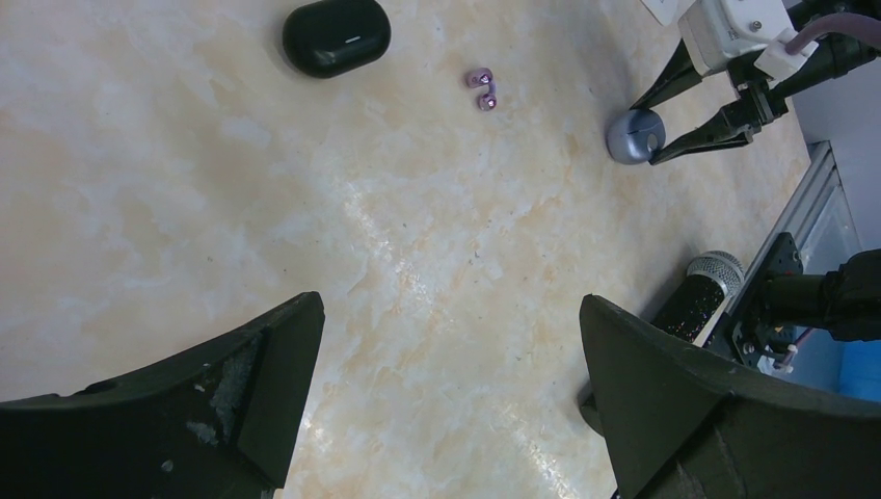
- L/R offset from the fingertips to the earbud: right: 2.1 cm
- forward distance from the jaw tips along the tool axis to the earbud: 21.4 cm
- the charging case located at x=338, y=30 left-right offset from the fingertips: left: 6.2 cm
